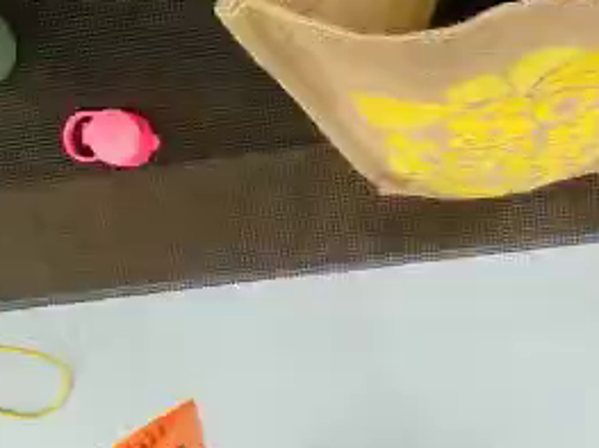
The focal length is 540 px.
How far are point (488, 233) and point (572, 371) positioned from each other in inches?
30.36

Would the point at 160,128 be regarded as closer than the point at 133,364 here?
Yes

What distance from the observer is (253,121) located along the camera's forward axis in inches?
21.07

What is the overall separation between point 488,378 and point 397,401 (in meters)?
0.209

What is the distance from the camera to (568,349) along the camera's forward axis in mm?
1061

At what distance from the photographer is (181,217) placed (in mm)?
557

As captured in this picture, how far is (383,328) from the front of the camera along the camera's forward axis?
1.154 meters

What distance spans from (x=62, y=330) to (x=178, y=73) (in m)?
0.953

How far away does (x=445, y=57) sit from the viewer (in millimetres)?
191

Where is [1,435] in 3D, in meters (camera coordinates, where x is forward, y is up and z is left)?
(1.382, -0.499, 0.680)

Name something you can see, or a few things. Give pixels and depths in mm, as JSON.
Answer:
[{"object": "bag", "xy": [552, 110], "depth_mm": 248}]

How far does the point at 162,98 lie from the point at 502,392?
2.997 ft

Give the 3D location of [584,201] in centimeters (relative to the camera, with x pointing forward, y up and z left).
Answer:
(46.4, 2.4, -25.9)

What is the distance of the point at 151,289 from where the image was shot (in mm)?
569

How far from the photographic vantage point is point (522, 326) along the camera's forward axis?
3.552 ft

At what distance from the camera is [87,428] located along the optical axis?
1.332 m

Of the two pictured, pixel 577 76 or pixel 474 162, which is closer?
pixel 577 76

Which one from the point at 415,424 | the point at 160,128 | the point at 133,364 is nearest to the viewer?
the point at 160,128
